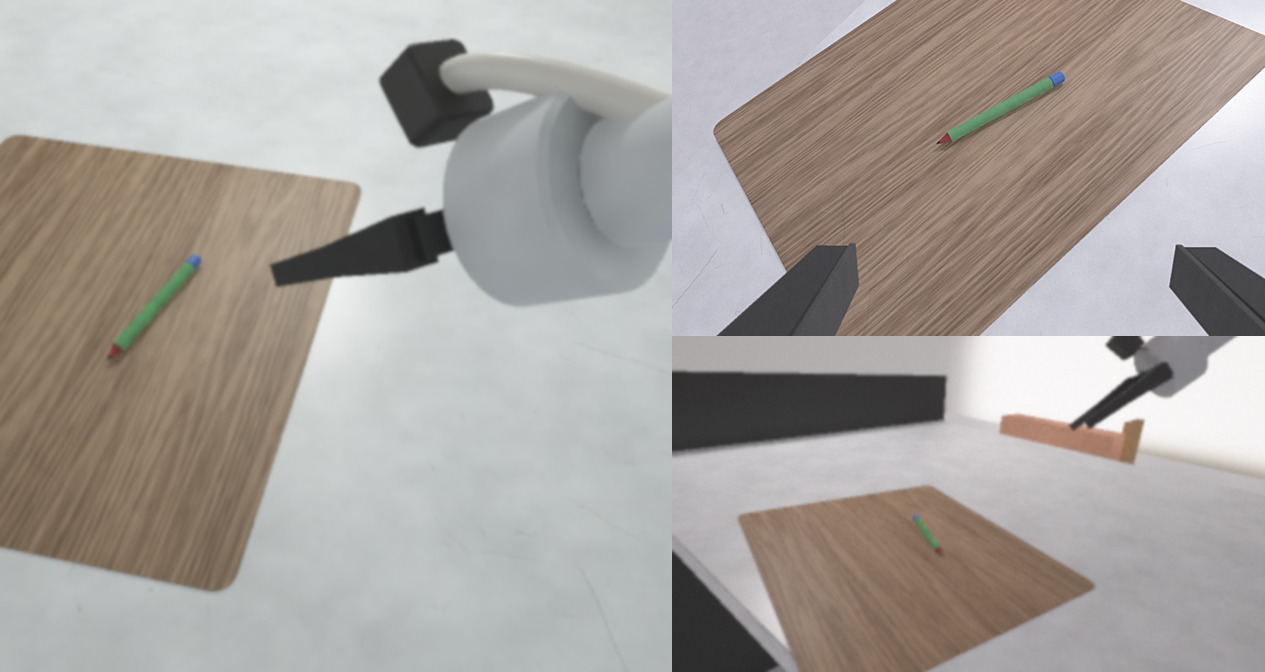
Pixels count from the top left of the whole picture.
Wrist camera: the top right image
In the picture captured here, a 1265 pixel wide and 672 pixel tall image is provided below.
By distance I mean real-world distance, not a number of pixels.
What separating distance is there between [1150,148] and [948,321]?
0.185 m

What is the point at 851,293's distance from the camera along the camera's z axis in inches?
3.54

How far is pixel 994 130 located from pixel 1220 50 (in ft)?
0.623

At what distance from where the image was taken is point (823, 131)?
37.3cm

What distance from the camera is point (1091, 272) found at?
25.7cm

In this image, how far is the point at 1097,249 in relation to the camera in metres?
0.264

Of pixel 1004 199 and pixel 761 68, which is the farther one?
pixel 761 68

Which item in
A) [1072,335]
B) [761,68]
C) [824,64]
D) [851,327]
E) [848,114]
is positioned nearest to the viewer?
[1072,335]

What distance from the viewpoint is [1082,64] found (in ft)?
1.140

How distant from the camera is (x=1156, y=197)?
27.4 centimetres

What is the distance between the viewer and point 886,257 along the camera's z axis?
0.293 metres

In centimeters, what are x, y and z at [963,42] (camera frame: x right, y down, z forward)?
(-0.5, -12.1, 39.5)

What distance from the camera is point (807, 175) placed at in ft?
1.148

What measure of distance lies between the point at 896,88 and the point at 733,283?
208 mm

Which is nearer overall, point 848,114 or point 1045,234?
point 1045,234

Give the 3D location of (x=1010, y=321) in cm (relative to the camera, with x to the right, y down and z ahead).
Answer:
(2.6, 9.5, 25.2)

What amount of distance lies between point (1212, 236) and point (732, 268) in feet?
1.123
